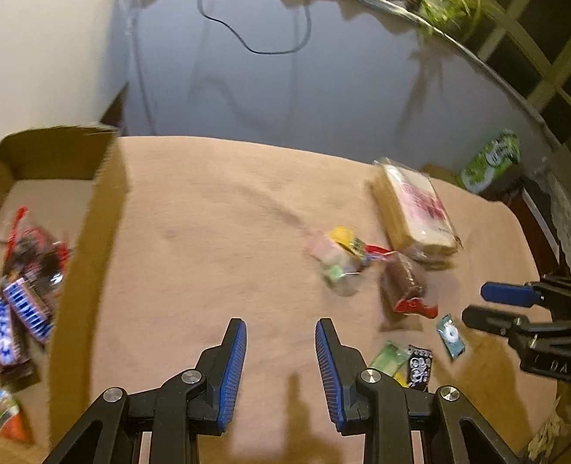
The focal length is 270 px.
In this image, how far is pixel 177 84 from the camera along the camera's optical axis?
549 mm

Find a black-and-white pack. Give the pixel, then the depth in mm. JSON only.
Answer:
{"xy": [418, 366], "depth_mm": 185}

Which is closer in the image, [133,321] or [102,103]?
[133,321]

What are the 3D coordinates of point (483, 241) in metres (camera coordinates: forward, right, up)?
(0.306, 0.287, -0.006)

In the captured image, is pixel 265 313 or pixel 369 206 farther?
pixel 369 206

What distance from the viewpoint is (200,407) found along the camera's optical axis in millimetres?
61

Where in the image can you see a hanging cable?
(274, 53)

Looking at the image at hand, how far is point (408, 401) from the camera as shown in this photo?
2.44 inches

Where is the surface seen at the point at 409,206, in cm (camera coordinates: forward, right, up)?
(24.0, 12.1, 2.8)

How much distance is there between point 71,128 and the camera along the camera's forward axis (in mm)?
155

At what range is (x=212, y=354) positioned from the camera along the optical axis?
0.282 feet

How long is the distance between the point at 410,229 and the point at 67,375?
0.286 meters

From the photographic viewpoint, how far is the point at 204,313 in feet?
0.574

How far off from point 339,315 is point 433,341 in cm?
10.7

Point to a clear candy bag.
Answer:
[340, 256]

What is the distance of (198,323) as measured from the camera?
0.558ft

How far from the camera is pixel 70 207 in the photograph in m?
0.179

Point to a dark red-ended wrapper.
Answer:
[35, 251]

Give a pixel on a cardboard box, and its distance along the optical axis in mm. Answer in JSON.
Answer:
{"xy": [82, 247], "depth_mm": 126}

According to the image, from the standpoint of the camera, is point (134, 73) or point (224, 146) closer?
point (224, 146)

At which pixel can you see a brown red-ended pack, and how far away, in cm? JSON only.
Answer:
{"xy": [403, 286], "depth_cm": 19.4}

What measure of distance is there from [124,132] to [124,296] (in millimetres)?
652

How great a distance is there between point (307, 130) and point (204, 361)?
729 mm
